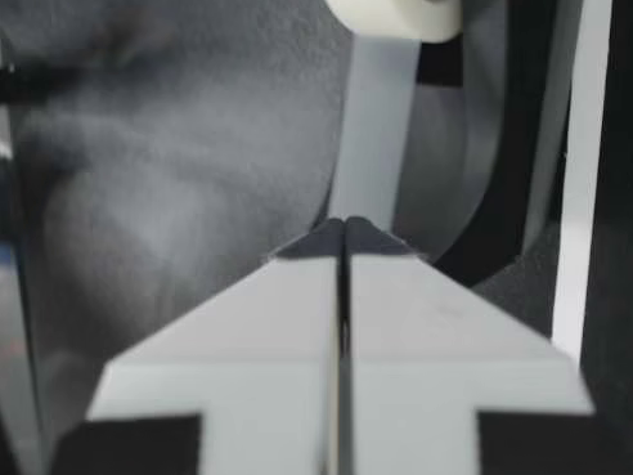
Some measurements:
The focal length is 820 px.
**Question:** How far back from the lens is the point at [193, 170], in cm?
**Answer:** 34.0 centimetres from the camera.

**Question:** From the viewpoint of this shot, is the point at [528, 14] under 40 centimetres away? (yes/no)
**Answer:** yes

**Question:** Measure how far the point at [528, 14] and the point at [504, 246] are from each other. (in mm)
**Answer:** 59 millimetres

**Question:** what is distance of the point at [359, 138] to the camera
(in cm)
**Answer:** I'd estimate 21.1 centimetres.

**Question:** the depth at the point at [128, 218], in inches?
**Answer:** Estimated at 14.9 inches.

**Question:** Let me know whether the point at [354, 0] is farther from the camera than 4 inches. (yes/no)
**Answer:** yes

